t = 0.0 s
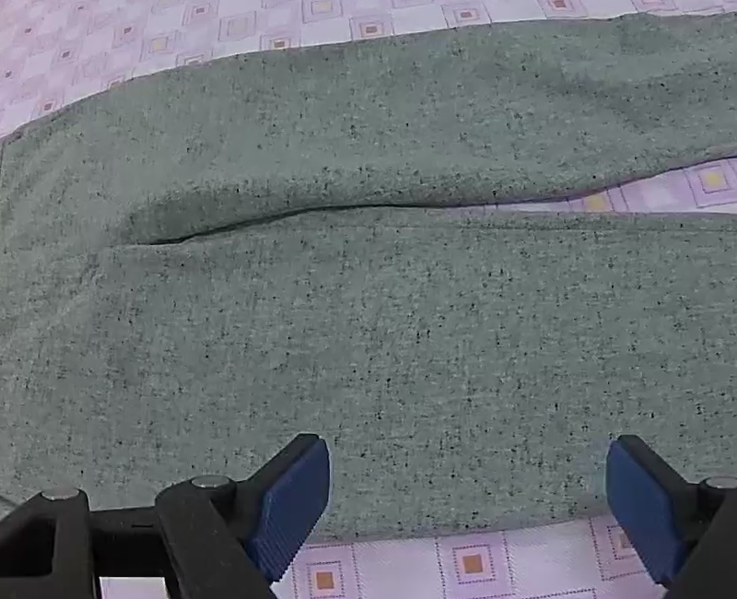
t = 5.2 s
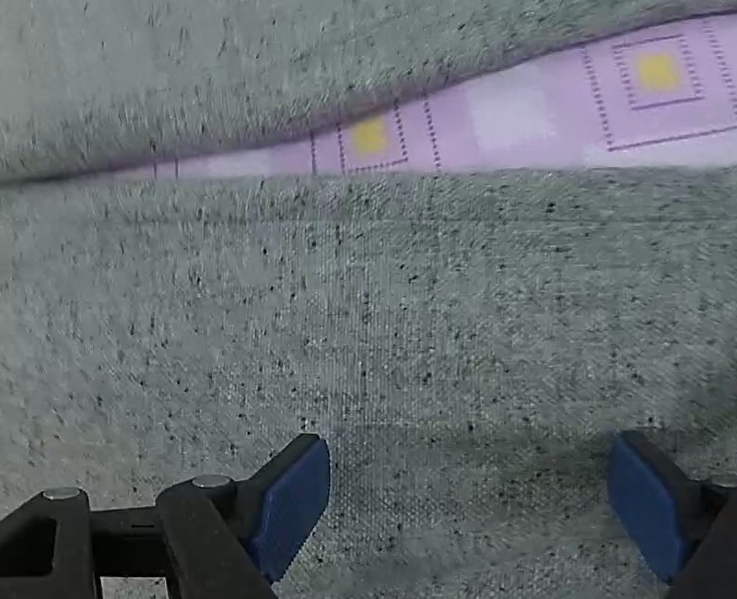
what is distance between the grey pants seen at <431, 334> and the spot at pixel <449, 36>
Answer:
8.3cm.
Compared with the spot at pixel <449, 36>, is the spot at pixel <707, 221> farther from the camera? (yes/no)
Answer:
No.
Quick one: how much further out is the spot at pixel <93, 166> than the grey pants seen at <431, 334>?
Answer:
4.8cm.
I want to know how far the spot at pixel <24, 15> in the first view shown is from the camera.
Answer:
71.2cm.
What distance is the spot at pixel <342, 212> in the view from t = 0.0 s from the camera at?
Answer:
44.0cm.
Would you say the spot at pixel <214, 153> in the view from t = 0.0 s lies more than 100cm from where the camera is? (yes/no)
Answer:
No.
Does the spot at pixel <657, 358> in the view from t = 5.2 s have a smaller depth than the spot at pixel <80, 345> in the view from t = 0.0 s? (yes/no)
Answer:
Yes.
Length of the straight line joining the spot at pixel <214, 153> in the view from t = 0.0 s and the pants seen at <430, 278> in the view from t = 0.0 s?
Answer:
18.8cm.
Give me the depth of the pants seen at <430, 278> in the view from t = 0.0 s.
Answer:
41.1cm.
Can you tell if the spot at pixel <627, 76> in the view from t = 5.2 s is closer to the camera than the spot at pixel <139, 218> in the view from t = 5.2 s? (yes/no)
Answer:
Yes.
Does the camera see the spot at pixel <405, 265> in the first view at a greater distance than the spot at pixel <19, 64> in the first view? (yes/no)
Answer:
No.
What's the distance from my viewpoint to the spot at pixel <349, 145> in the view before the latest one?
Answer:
47.4cm.
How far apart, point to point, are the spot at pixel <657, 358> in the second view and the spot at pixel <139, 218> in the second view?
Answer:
15.2cm.
